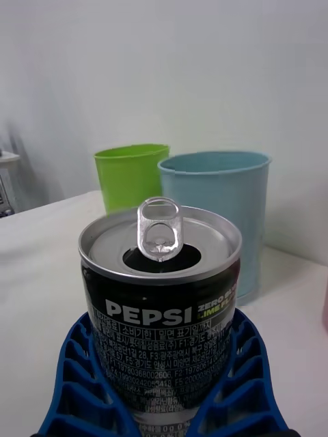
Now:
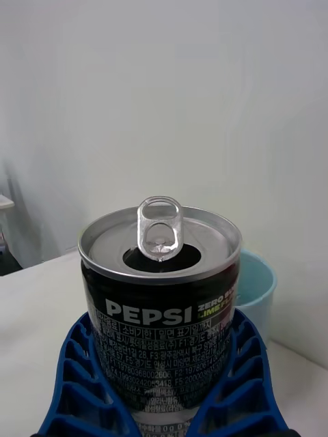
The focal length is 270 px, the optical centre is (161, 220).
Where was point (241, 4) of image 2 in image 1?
out of view
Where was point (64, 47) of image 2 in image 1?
out of view
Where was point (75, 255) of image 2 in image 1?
[82, 196]
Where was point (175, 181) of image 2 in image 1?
[178, 106]
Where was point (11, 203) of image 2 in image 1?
[16, 156]
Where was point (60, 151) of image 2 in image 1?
[63, 95]
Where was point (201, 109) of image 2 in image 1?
[204, 26]
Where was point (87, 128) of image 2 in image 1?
[91, 66]
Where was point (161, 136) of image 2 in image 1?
[165, 61]
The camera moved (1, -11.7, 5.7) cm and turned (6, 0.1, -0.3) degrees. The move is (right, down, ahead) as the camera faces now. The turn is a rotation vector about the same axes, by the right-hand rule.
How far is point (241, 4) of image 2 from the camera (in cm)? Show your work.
Match in image 1: out of view, so can't triangulate
Depth ≈ 39.4 cm
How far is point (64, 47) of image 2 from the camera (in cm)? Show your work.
Match in image 1: out of view, so can't triangulate
Depth ≈ 83.2 cm
